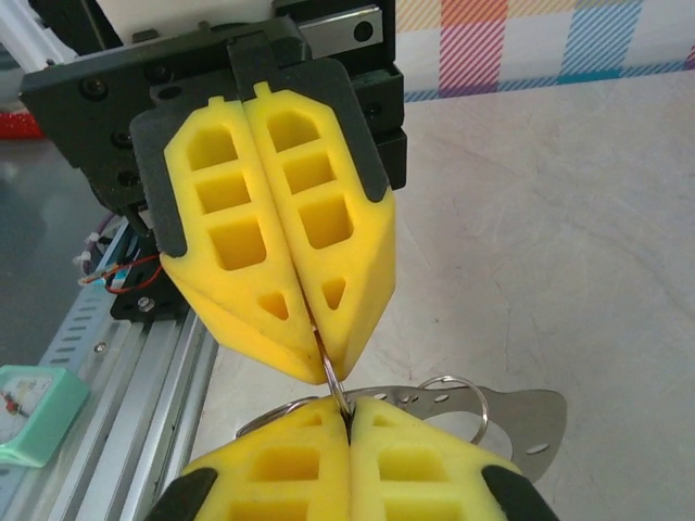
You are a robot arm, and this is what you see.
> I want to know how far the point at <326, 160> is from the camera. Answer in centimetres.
9.5
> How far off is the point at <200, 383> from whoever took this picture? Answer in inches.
12.8
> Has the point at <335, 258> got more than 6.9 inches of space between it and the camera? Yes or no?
No.
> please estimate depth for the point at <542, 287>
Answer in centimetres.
34.3
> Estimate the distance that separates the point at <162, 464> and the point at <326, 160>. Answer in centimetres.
27.5
